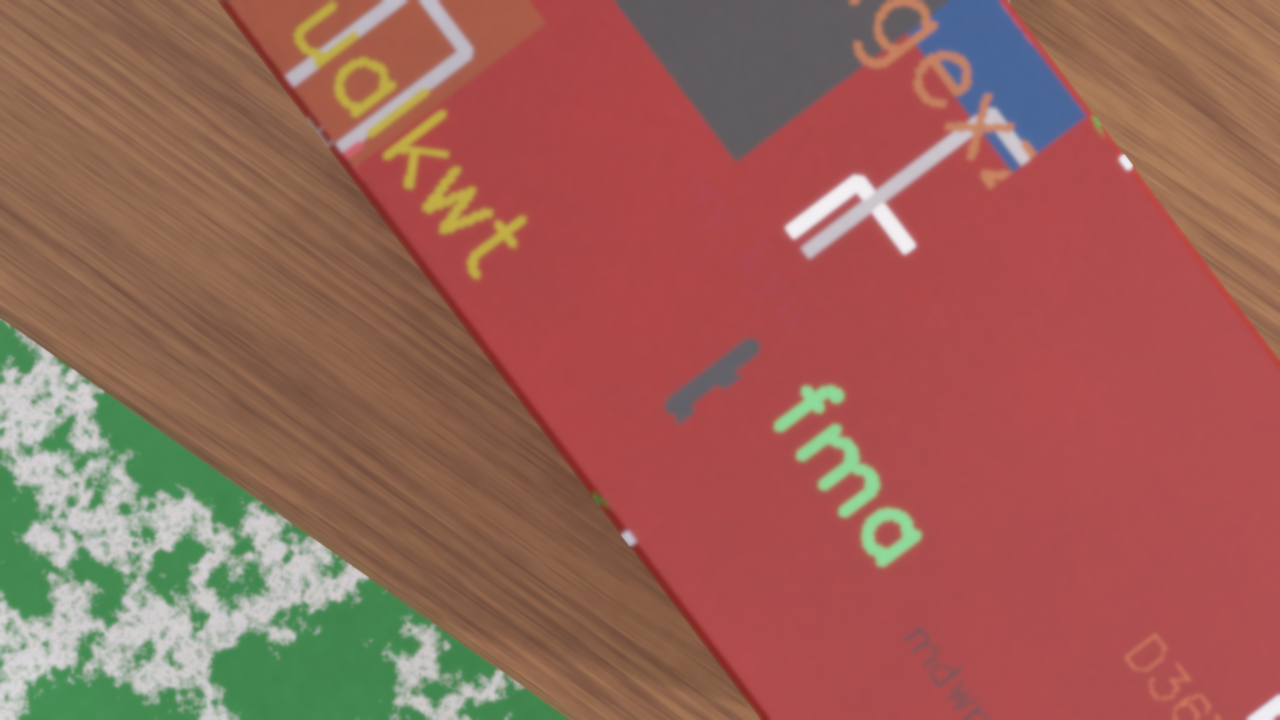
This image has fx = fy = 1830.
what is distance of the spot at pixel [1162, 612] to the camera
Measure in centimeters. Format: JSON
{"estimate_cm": 17}

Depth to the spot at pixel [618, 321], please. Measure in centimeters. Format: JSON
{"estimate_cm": 17}

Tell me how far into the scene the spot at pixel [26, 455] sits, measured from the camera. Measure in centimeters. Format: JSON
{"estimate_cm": 101}

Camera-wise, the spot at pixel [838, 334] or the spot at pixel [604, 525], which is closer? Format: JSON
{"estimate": "spot at pixel [838, 334]"}

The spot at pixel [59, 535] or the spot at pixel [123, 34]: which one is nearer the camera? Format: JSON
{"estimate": "spot at pixel [123, 34]"}

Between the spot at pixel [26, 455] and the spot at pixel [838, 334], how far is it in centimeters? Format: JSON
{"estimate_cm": 91}

